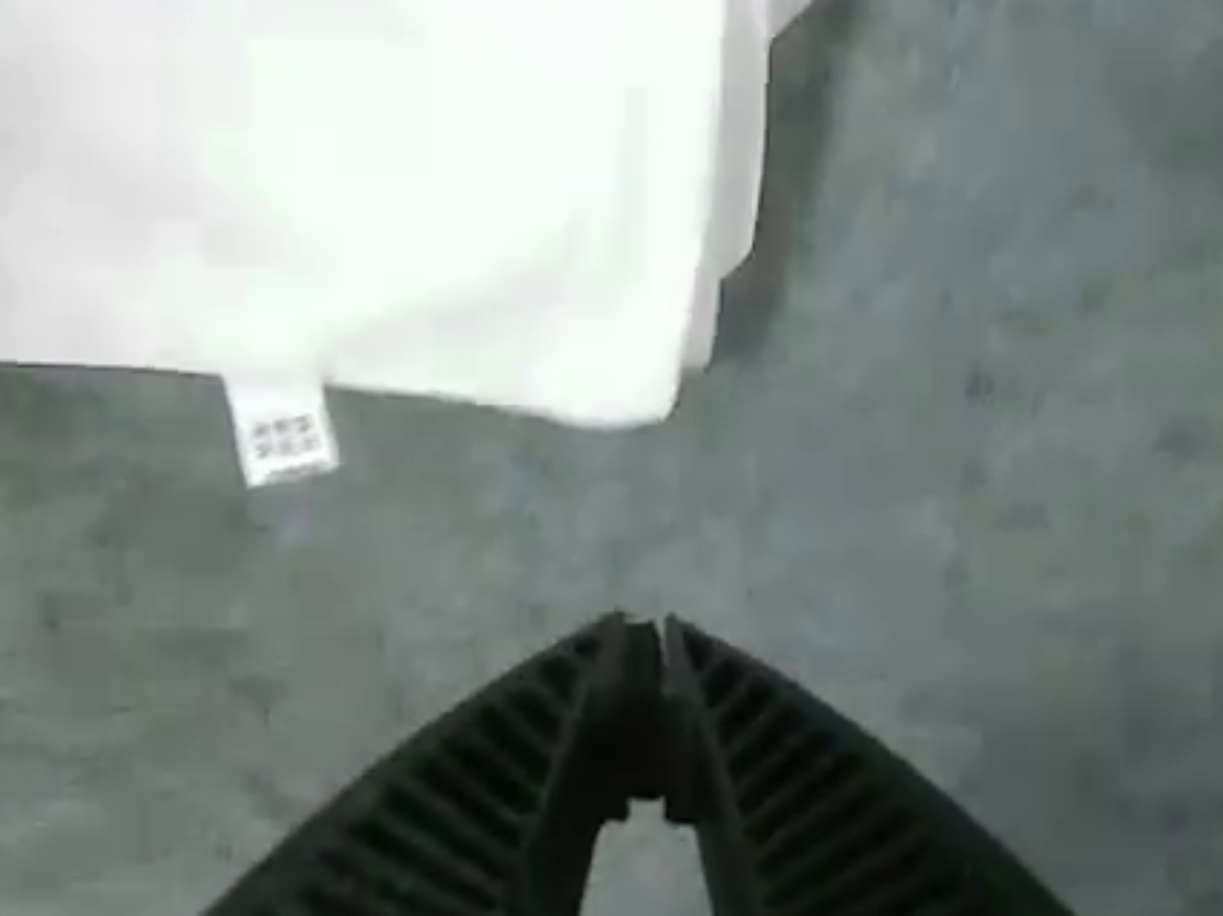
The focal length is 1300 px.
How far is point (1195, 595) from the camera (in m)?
0.238
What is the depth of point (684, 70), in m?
0.194
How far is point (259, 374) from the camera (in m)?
0.221
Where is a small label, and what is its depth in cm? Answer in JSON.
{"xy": [279, 443], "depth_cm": 22.5}
